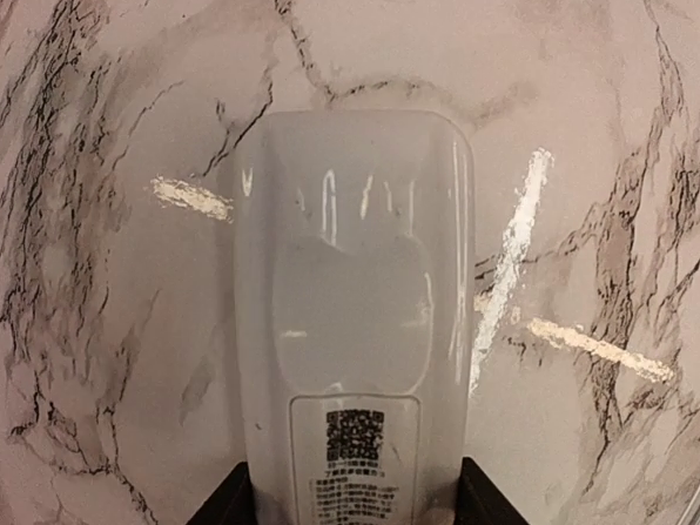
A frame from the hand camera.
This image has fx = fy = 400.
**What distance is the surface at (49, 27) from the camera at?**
around 89 millimetres

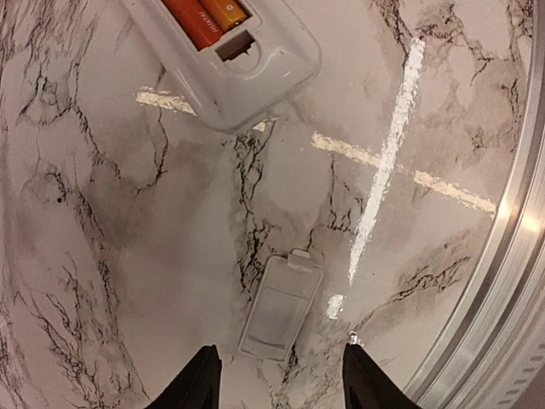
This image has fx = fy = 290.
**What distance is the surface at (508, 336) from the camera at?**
around 126 millimetres

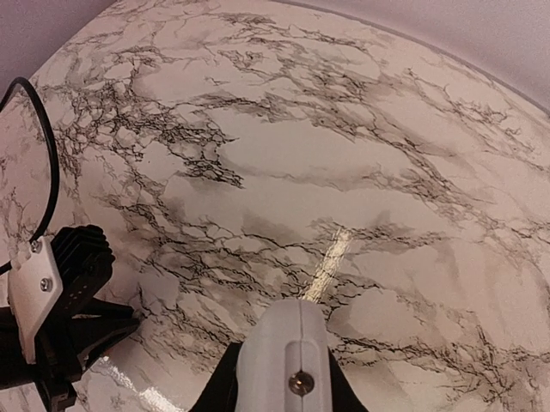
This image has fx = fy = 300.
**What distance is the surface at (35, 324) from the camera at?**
around 117 millimetres

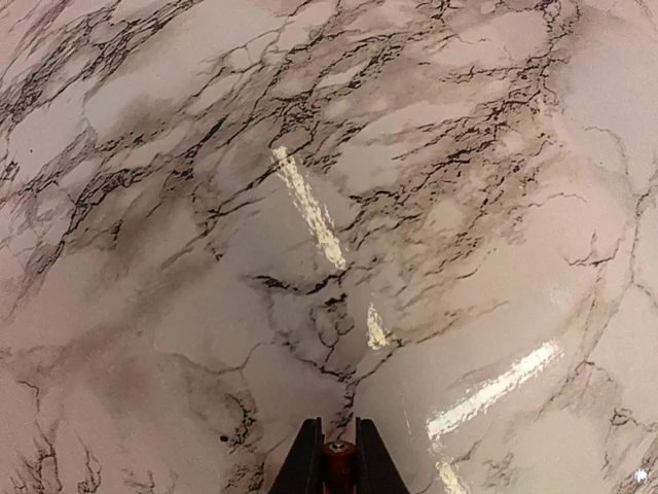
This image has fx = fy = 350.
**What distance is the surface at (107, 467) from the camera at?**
around 101 millimetres

